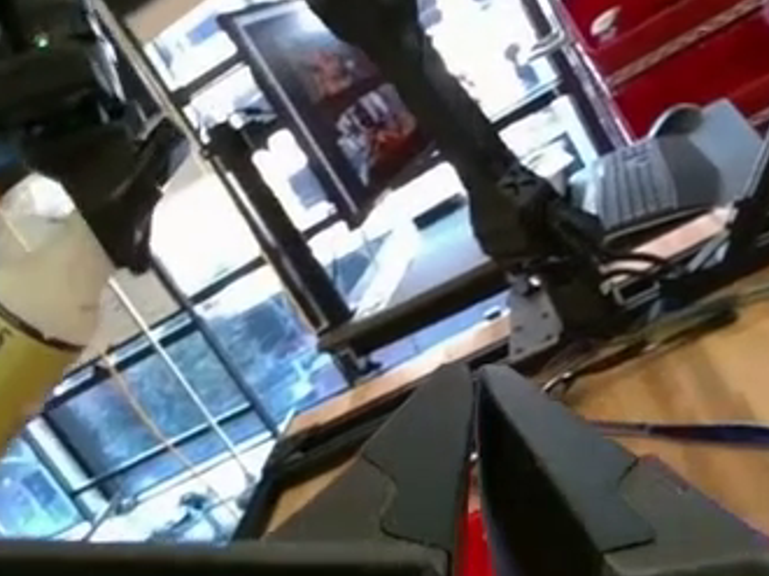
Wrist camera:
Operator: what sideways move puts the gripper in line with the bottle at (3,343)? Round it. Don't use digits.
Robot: Left by twenty-four centimetres.
